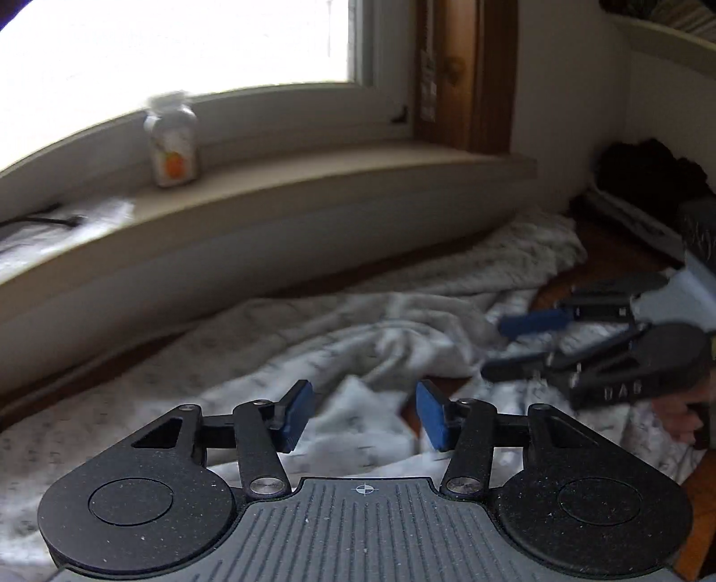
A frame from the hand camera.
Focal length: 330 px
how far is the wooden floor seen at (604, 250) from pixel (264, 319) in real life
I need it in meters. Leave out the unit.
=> 0.494
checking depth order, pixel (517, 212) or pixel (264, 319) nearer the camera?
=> pixel (264, 319)
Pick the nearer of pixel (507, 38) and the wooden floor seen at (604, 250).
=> pixel (507, 38)
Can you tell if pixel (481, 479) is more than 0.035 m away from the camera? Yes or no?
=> Yes
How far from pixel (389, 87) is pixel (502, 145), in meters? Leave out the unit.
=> 0.161
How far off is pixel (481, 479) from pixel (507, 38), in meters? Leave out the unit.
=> 0.440
